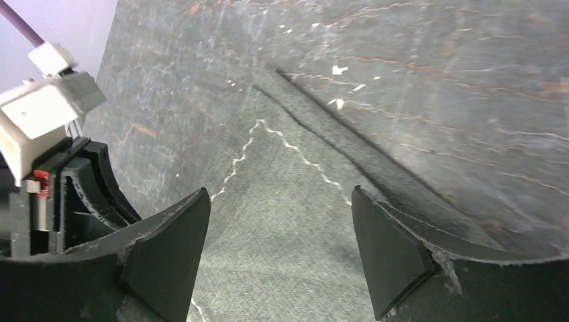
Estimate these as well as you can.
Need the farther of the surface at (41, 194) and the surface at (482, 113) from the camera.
surface at (41, 194)
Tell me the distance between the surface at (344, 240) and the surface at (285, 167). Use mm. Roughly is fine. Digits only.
71
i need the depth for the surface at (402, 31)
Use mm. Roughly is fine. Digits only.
182
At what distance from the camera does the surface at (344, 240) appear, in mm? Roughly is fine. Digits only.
198
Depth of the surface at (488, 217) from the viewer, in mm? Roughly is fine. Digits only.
147
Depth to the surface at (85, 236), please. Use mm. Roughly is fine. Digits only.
219
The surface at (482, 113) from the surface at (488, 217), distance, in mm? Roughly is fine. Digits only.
54
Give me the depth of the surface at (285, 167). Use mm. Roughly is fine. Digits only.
229
